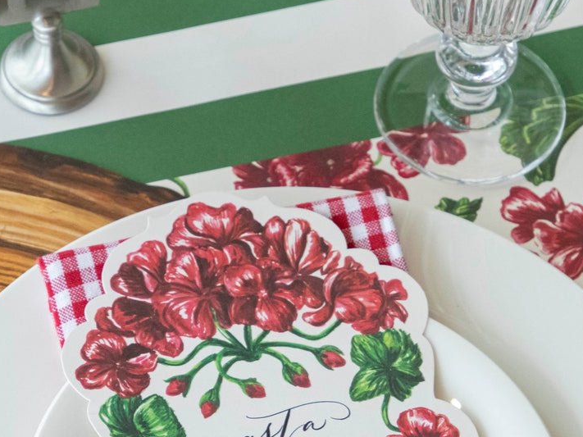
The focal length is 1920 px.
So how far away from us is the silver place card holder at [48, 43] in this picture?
30.4 in.
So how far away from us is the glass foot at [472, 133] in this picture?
30.7 in.
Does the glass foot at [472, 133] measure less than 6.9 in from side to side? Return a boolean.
True
